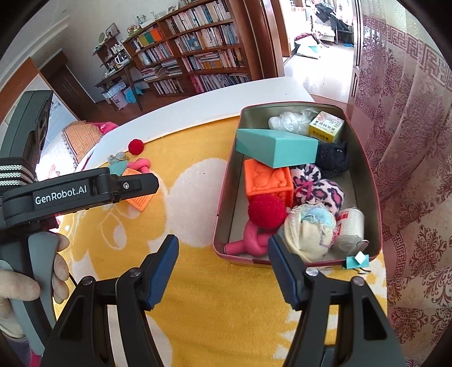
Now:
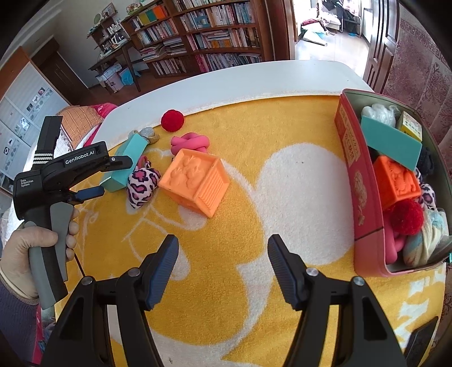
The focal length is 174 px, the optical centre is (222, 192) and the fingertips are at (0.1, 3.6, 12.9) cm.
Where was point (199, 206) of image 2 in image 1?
[133, 205]
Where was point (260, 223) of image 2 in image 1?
[166, 215]
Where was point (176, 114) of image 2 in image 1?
[137, 142]
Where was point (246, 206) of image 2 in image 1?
[161, 204]
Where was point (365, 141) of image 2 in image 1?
[234, 149]
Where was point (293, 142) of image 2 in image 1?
[203, 158]
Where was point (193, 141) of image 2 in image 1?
[137, 163]
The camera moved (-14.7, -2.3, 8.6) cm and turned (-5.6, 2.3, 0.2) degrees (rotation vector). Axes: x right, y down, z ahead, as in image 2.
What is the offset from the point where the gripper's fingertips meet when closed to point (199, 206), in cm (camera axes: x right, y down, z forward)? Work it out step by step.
In image 1: (133, 205)
Lens distortion: too large to triangulate
Estimated depth: about 17.3 cm
Right of the camera = (x - centre x) * depth / focal length = (199 - 222) * 17.3 / 174 = -2.3 cm
Down from the camera = (y - centre y) * depth / focal length = (206 - 192) * 17.3 / 174 = 1.4 cm
From the fingertips = (right, down, depth) - fingertips = (-2.3, 1.4, 17.3) - (0.1, 3.6, 12.9) = (-2.4, -2.2, 4.4) cm
Between the fingers? no
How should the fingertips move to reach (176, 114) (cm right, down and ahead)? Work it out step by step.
In image 1: (137, 142)
Lens distortion: too large to triangulate
Estimated depth: about 27.6 cm
Right of the camera: about -8.0 cm
Down from the camera: about -13.7 cm
From the fingertips = (right, down, depth) - fingertips = (-8.0, -13.7, 27.6) - (0.1, 3.6, 12.9) = (-8.1, -17.3, 14.7) cm
Between the fingers? no
